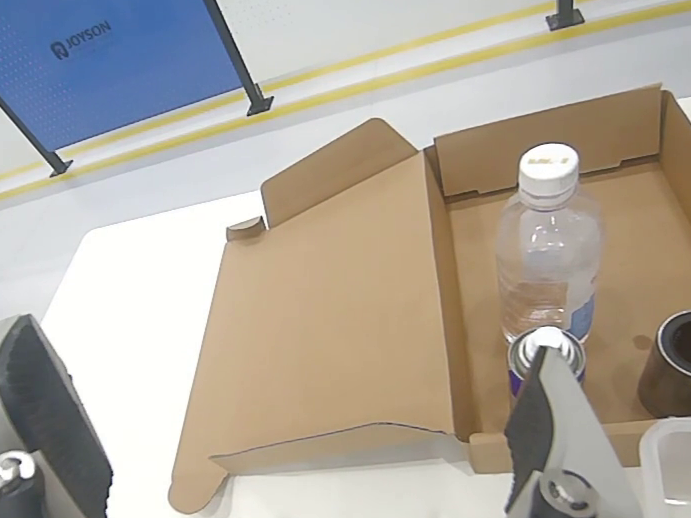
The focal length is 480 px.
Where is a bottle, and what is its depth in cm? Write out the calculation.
Position in the image: (550, 225)
Opposite edges: (496, 242), (601, 242)
Size in pixels = 601 − 496 = 105 px
Real size ≈ 6.0 cm
Depth = focal length × real size ÷ size in pixels = 480 × 6.0 ÷ 105 = 27.4 cm
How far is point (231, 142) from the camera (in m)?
2.461
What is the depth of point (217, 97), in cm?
264.8
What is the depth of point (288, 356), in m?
0.448
